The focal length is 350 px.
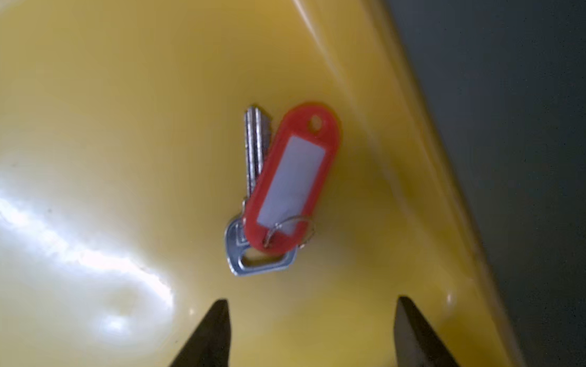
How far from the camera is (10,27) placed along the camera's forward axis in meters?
0.095

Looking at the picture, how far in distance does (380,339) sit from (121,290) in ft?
0.348

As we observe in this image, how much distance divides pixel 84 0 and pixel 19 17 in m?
0.017

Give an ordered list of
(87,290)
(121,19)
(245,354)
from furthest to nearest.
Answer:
(245,354), (87,290), (121,19)

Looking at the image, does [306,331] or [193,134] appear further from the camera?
[306,331]

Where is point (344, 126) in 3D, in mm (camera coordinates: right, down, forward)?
(19, -20, 129)

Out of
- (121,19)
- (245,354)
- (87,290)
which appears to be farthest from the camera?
(245,354)

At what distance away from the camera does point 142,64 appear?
0.106 metres

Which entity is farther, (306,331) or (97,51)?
(306,331)

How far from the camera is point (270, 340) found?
0.482 ft

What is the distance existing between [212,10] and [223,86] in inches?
0.88

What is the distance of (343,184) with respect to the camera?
13.6 centimetres

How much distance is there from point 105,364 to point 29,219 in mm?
52

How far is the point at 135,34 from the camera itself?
103 mm

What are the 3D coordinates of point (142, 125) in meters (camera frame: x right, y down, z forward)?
(-0.047, -0.018, 0.111)

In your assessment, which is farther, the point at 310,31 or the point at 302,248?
the point at 302,248

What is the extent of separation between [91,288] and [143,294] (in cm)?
1.6

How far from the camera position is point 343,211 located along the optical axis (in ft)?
0.459

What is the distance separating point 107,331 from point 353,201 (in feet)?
0.309

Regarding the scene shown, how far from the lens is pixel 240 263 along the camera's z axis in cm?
13.2

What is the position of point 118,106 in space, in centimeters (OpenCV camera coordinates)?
(-5.3, -2.3, 10.8)

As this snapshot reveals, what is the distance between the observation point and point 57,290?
0.119 metres

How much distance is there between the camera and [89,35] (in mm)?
100
